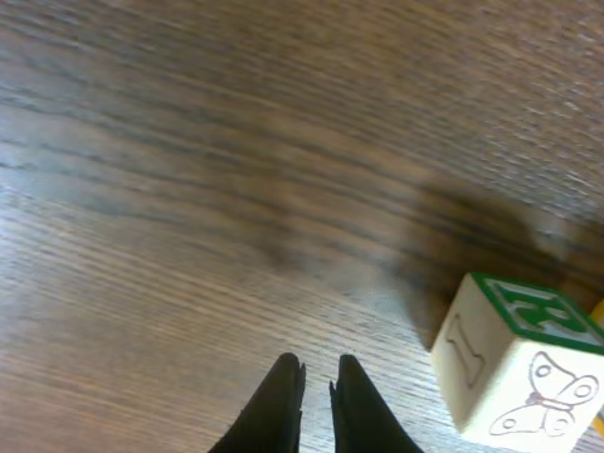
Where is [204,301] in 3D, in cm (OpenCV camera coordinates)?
(-2.7, 2.1, 11.5)

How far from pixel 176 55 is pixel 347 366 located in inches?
3.04

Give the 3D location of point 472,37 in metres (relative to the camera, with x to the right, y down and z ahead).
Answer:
(0.038, -0.042, 0.089)

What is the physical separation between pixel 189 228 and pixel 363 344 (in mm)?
60

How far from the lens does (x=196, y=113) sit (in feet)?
0.317

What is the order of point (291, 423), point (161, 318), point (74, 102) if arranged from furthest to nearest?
point (161, 318) → point (74, 102) → point (291, 423)

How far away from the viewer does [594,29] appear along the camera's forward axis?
0.088 metres

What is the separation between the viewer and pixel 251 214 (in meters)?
0.106

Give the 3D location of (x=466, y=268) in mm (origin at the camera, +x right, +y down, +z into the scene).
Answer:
(45, 12, 110)

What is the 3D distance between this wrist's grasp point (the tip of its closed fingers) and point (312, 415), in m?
0.044

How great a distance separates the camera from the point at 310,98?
95 millimetres

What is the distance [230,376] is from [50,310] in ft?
0.179

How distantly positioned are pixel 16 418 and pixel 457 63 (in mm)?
165

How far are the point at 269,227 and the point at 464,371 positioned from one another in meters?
0.060

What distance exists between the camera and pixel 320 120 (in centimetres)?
9.7

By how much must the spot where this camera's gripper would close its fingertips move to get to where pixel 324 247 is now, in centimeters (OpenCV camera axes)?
(0.3, -2.9, 1.4)

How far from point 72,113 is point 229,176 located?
0.039m

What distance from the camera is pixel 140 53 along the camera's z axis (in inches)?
3.62

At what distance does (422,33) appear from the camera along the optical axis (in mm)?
89

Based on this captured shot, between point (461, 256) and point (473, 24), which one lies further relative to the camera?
point (461, 256)

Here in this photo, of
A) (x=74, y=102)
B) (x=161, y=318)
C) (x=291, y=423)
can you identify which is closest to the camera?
(x=291, y=423)

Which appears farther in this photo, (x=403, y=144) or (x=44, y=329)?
(x=44, y=329)

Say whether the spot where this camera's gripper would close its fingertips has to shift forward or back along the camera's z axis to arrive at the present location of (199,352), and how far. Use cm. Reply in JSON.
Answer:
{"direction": "forward", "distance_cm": 2.7}

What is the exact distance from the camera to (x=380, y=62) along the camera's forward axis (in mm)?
91

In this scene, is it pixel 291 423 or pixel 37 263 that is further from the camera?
pixel 37 263

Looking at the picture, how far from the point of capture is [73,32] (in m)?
0.091

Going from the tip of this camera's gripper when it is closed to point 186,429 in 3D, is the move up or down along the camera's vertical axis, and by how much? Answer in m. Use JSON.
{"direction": "down", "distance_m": 0.031}
